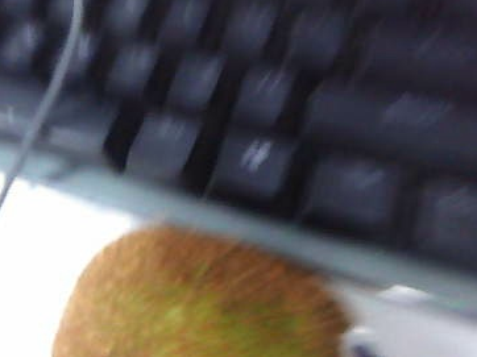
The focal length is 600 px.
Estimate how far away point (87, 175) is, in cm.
17.0
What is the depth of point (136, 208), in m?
0.17
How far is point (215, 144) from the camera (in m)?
0.16
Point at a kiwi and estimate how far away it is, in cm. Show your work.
Pixel: (198, 340)
Endpoints: (57, 331), (345, 331)
Span in pixels = 345 - 57 = 288 px
Physical span ~ 6.4 cm
Depth = focal length * physical span / span in pixels = 600 * 6.4 / 288 = 13.3 cm
